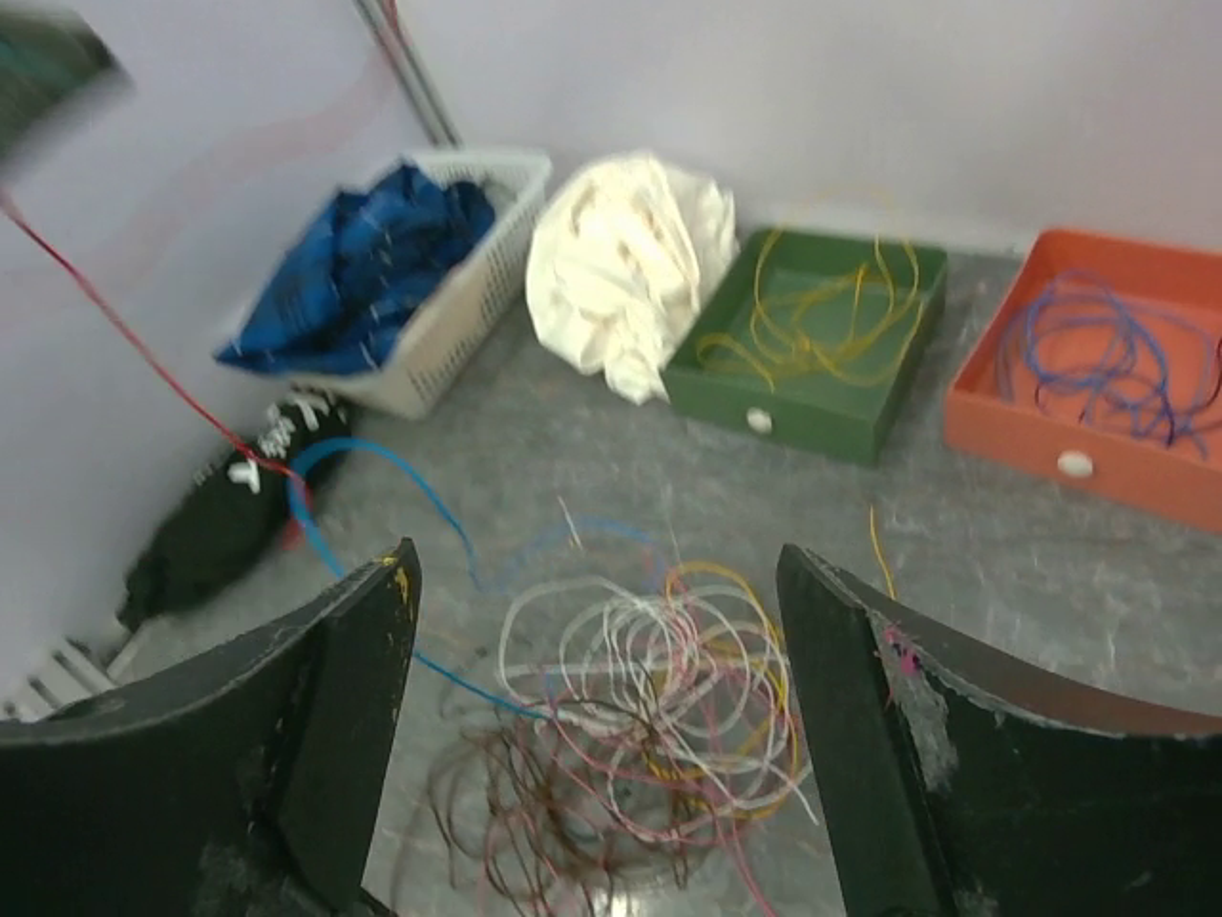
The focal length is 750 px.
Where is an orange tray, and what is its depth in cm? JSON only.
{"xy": [1173, 482], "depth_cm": 47.2}
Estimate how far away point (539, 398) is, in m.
0.75
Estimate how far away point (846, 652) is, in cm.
10.7
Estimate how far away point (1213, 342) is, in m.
0.56
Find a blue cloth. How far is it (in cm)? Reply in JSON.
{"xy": [340, 297], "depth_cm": 66.2}
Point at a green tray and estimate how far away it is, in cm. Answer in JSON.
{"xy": [816, 411], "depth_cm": 56.8}
